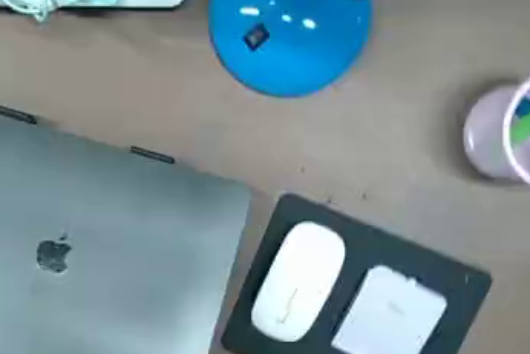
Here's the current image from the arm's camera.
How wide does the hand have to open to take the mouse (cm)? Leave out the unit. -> 5.8
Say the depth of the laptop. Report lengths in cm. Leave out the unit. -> 51.1
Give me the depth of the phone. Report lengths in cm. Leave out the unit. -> 53.6
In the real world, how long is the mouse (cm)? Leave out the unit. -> 11.4
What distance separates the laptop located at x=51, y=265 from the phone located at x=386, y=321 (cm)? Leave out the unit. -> 30.2
